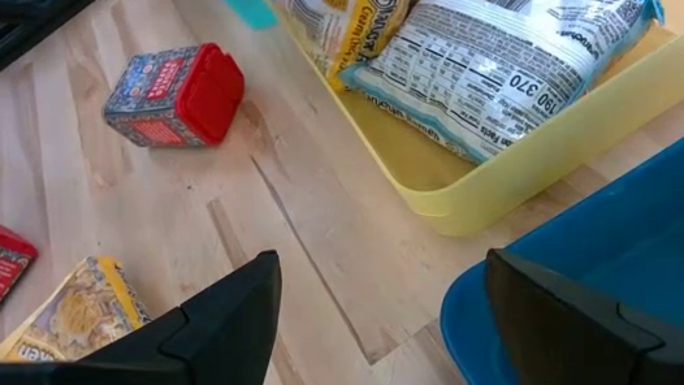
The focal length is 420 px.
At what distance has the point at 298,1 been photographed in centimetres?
24.2

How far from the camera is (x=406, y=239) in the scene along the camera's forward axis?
0.226 metres

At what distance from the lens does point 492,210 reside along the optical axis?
0.193m

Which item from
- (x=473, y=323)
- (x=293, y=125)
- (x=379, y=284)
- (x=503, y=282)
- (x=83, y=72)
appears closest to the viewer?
(x=503, y=282)

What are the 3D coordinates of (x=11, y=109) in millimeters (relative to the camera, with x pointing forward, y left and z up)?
(480, 370, 92)

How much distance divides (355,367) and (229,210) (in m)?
0.136

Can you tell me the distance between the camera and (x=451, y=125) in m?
0.213

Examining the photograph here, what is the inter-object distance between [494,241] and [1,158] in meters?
0.483

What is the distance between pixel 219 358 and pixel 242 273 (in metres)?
0.025

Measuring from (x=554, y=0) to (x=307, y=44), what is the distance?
0.433ft

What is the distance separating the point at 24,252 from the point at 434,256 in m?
0.312

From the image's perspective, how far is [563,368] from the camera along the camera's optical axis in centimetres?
8.0

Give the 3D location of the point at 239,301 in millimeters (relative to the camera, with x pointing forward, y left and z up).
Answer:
(77, 19, -20)

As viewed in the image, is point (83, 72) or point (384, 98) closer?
point (384, 98)

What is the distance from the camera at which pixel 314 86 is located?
311 mm

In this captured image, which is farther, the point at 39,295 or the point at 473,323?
the point at 39,295

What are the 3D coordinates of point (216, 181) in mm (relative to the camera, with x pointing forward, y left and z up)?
(302, 88, 8)

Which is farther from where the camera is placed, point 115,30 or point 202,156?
point 115,30

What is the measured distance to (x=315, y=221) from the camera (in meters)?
0.254

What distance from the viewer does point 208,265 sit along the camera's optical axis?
0.880 ft

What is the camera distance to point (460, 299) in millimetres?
141

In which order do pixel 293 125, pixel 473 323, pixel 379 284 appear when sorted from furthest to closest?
pixel 293 125 > pixel 379 284 > pixel 473 323

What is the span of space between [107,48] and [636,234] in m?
0.508
